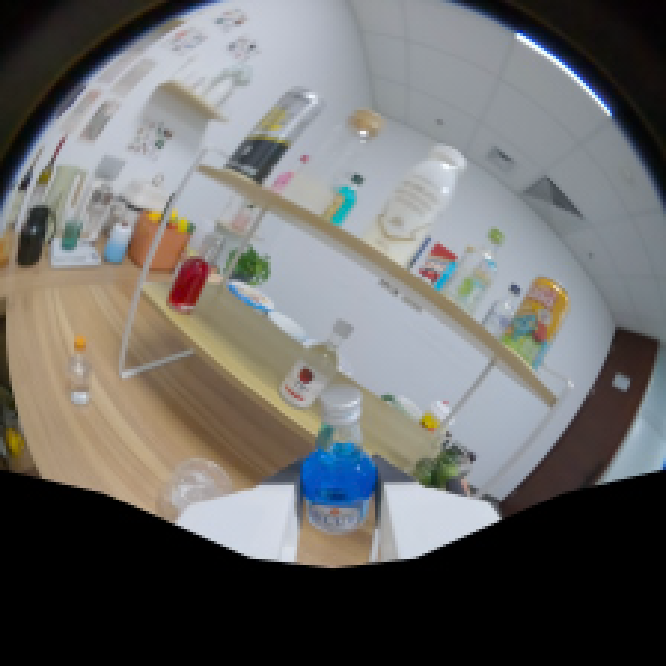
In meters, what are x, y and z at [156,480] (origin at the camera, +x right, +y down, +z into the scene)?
(-0.209, 0.172, 0.214)

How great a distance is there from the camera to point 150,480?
0.208 m

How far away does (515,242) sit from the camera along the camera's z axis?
67.70 inches

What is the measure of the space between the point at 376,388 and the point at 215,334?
197.0 centimetres

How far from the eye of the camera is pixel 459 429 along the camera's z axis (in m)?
2.047

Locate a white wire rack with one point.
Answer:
(138, 289)

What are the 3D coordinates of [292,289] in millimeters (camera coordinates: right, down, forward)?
(-339, -379, 2151)

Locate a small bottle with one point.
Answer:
[78,373]

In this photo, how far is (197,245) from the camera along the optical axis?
2.298ft

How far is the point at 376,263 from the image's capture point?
0.204 meters

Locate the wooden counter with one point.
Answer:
(90, 447)

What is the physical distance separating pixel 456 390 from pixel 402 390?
0.472 meters

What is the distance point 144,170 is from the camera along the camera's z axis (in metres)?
0.647

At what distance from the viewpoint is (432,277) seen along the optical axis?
6.252 feet

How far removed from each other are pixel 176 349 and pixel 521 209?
2.613 meters

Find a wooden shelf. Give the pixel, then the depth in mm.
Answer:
(373, 254), 202 mm

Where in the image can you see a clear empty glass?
[194,483]

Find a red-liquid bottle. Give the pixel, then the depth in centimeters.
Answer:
(188,283), 26.4 centimeters

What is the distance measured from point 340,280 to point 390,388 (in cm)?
98.0

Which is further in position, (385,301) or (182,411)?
(385,301)

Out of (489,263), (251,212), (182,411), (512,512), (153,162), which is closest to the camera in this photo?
(489,263)

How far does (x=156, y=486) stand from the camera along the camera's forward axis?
0.679 feet
